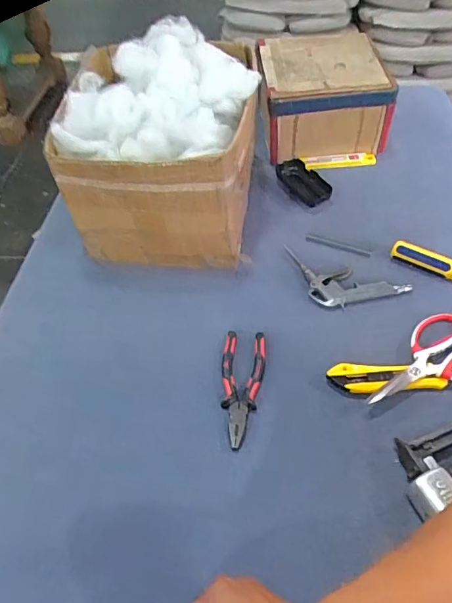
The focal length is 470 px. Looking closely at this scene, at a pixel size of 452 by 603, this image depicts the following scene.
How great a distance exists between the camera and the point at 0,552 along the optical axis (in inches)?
19.02

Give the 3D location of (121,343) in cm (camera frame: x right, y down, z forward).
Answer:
(-14.0, 5.7, 63.8)

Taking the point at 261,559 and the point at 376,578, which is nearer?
the point at 376,578

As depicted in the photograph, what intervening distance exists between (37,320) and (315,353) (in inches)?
15.54

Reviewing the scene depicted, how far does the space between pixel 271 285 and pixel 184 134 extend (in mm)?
240

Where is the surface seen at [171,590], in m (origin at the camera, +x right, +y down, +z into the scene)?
(-0.054, 0.283, 0.463)

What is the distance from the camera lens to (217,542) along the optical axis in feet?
1.610

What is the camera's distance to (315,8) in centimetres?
149.4

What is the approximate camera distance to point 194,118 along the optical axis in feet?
2.004

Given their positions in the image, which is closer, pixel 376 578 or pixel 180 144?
pixel 376 578

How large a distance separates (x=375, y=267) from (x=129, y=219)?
1.183 ft

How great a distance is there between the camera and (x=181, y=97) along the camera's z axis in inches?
24.79

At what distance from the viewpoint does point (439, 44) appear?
4.955 ft

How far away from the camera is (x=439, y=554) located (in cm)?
29.7

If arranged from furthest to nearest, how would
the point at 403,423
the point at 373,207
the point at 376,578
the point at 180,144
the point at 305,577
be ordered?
the point at 373,207, the point at 180,144, the point at 403,423, the point at 305,577, the point at 376,578

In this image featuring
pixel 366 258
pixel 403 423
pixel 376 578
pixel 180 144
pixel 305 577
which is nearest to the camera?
pixel 376 578

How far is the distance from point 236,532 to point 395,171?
0.634 m

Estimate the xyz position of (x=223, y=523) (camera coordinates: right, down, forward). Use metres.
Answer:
(-0.002, 0.235, 0.502)

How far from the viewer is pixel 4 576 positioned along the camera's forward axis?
1.548 ft

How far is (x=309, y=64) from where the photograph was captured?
83.7 centimetres

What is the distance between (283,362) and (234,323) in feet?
0.281

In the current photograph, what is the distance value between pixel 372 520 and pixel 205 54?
2.132ft

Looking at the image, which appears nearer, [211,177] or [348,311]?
[211,177]
